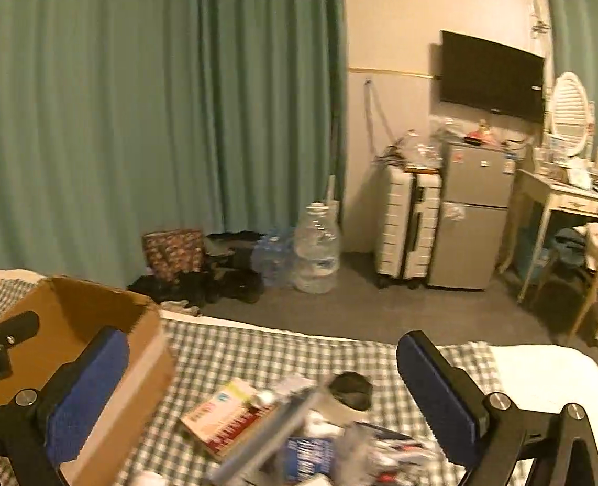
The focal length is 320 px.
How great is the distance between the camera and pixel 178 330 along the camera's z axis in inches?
19.47

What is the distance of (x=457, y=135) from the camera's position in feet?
4.821

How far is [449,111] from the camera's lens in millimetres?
1596

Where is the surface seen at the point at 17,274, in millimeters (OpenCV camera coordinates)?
(-708, 85, 587)

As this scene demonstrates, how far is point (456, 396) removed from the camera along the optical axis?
0.074 meters

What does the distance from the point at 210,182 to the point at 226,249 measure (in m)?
0.475

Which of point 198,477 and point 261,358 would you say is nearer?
point 198,477

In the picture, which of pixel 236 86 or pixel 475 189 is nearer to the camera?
pixel 475 189

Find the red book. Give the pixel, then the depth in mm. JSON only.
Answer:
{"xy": [228, 419], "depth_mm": 341}

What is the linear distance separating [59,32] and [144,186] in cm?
88.3

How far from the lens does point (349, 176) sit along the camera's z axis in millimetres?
1889

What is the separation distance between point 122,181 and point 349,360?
4.111 feet

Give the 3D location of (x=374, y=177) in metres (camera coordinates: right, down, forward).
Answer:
(0.451, -0.380, 1.854)

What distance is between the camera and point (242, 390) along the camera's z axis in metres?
0.381

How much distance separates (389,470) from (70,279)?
1.562ft

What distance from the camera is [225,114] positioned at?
1.872m

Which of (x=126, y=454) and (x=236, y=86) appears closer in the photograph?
(x=126, y=454)

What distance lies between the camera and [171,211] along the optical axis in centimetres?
174.3
